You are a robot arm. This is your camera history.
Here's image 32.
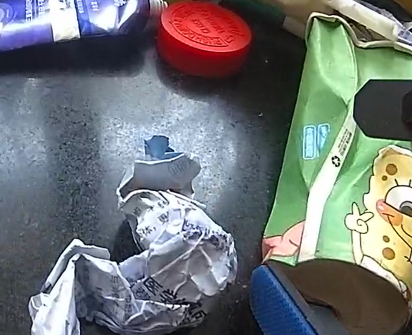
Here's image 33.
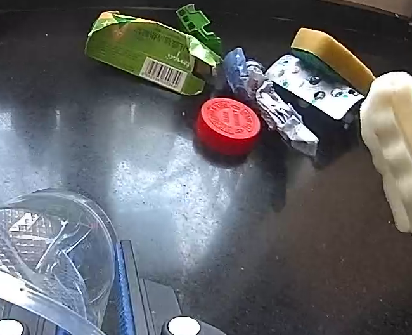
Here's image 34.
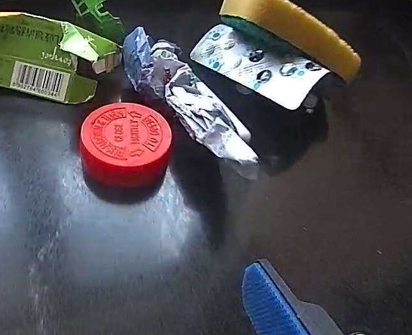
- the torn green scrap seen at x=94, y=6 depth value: 11 inches
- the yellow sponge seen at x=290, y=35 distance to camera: 9 inches
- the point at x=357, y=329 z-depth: 7 inches
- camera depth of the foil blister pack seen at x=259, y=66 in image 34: 10 inches
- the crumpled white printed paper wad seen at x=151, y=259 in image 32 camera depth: 4 inches
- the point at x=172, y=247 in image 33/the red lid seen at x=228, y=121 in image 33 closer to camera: The point at x=172, y=247 in image 33
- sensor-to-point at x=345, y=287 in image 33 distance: 10 inches
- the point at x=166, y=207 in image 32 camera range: 4 inches
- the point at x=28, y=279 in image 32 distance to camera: 5 inches
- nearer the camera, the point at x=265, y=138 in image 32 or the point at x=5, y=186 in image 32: The point at x=5, y=186 in image 32
